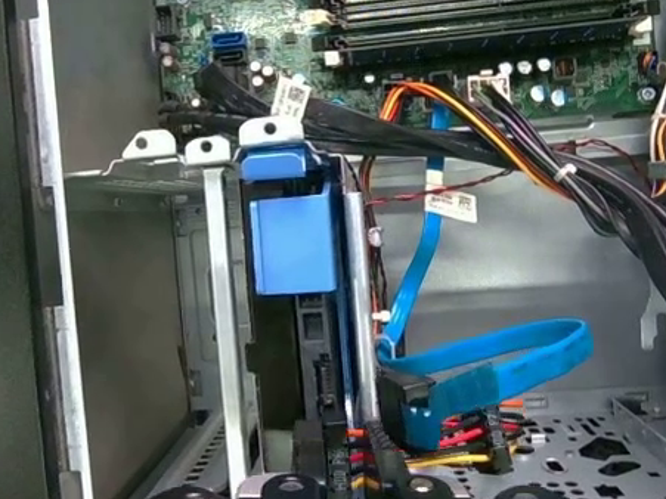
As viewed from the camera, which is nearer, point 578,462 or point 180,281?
point 578,462

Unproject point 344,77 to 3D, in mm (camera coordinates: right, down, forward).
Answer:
(6, -86, 291)

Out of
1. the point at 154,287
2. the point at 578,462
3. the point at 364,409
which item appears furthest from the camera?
the point at 154,287

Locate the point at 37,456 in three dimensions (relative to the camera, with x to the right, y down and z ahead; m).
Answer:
(-0.076, 0.054, 0.150)

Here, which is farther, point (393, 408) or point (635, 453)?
point (635, 453)

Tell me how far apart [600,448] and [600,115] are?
0.16 metres

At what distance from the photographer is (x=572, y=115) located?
28.8 centimetres

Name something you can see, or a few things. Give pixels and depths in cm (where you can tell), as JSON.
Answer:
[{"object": "disk", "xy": [288, 245], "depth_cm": 15.8}, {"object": "red-and-yellow power plug", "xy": [464, 431], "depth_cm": 17.6}, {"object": "blue data cable", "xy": [489, 363]}, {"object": "drive cage", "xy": [157, 164], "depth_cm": 17.1}]

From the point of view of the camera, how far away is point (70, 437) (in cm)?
15.6

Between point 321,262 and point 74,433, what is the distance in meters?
0.08

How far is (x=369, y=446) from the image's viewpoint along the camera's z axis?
153 mm

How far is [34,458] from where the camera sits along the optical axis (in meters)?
0.15

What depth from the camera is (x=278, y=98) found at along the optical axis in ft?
0.74

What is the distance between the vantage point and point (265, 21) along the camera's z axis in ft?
0.96

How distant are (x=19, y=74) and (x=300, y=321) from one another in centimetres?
10.0

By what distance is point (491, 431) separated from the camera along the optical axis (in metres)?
0.17

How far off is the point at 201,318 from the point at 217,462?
0.10 meters

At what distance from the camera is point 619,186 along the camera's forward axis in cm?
22.9
